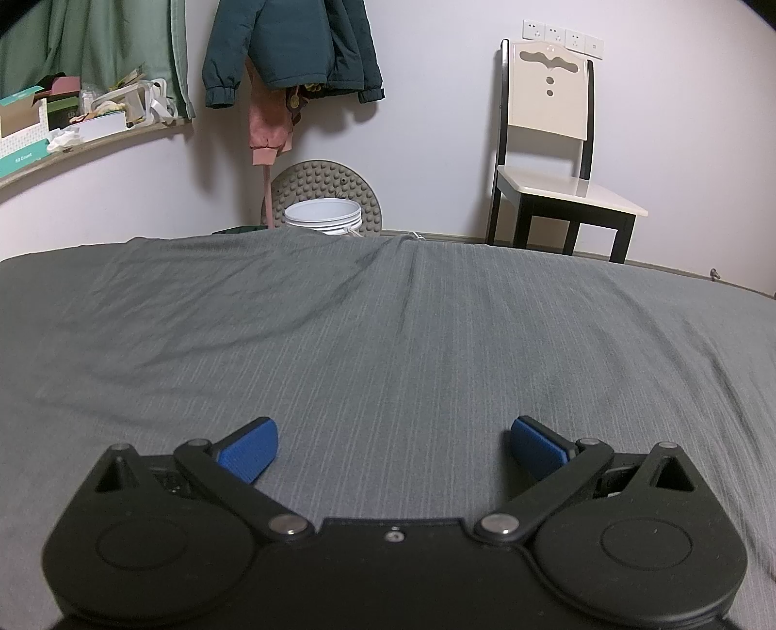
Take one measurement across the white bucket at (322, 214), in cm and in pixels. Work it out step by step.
Physical size ≈ 23.5 cm
Edge pixels: (283, 215), (362, 217)
Apparent size = sqrt((362 - 283)^2 + (217 - 215)^2) = 79 px
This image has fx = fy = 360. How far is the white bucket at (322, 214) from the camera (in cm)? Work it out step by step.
Distance from the camera = focal length * physical size / apparent size = 360 * 23.5 / 79 = 107.1 cm
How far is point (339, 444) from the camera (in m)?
0.14
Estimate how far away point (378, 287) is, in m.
0.23
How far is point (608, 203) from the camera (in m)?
0.81
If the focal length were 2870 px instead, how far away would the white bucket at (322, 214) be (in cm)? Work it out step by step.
Distance from the camera = focal length * physical size / apparent size = 2870 * 23.5 / 79 = 853.7 cm
